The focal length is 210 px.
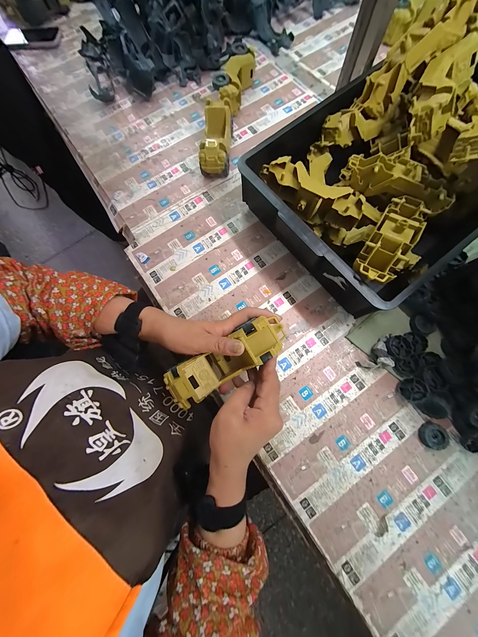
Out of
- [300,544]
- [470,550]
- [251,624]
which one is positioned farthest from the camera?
[300,544]

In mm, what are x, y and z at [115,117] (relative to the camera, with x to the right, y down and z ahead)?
(-324, -528, 546)

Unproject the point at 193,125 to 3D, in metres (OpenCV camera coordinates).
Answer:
(-0.115, -0.483, 0.521)

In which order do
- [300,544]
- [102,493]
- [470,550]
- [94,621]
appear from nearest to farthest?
[94,621]
[102,493]
[470,550]
[300,544]

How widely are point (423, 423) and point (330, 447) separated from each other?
16.0cm

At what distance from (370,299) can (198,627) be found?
40.1 centimetres

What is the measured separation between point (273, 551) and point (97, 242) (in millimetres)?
1873

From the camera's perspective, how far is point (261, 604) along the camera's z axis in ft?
2.811

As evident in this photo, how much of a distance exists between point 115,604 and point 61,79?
1.087 metres

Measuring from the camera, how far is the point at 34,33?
658mm

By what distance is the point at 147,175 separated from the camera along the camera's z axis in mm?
487

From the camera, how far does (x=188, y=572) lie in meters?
0.220

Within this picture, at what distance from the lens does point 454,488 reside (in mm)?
322

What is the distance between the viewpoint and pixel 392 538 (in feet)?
1.013

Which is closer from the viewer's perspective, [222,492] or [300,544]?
[222,492]

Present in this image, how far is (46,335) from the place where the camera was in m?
0.331

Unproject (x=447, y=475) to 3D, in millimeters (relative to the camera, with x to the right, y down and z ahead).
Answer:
(329, 247, 329)

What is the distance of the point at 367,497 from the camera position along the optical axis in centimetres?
32.5

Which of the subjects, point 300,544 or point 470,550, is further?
point 300,544

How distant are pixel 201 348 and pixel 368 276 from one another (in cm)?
24.6

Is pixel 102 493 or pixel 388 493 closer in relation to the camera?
pixel 102 493

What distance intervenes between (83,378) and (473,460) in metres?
0.585

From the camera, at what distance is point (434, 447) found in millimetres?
331
